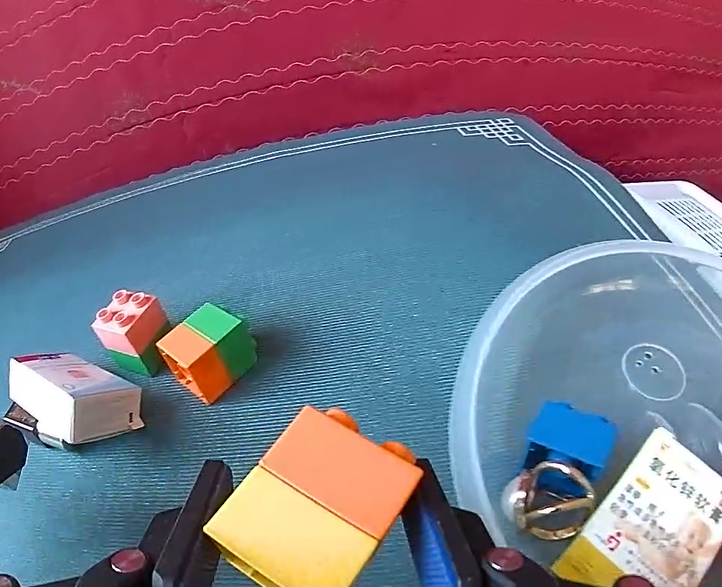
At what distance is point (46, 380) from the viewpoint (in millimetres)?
192

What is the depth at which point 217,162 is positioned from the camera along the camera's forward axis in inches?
20.61

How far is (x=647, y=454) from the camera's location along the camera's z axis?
125 millimetres

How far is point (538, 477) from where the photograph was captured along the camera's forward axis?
0.150 meters

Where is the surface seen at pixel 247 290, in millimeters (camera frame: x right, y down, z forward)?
(-76, -3, 306)

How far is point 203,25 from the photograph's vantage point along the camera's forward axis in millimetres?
507

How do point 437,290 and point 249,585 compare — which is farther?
point 437,290

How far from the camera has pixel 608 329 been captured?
8.73 inches

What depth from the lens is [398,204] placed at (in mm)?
373

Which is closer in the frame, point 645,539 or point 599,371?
point 645,539

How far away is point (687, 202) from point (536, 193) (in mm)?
409

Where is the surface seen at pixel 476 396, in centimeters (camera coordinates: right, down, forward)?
(4.5, 3.8, 17.0)

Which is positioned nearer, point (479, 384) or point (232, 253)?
point (479, 384)

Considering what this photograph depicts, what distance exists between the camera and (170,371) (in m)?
0.253

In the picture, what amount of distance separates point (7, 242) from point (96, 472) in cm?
47.4

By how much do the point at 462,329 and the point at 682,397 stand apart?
0.411 ft

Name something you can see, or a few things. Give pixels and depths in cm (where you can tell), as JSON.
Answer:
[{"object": "pink-green block", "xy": [128, 329], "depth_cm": 23.0}, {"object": "white carton", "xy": [74, 396], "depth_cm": 18.4}, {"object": "teal mat", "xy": [368, 260], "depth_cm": 31.5}, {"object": "orange-green block", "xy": [211, 351], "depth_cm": 22.1}, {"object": "clear bowl", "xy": [586, 290]}]

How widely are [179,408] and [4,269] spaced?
38.6cm
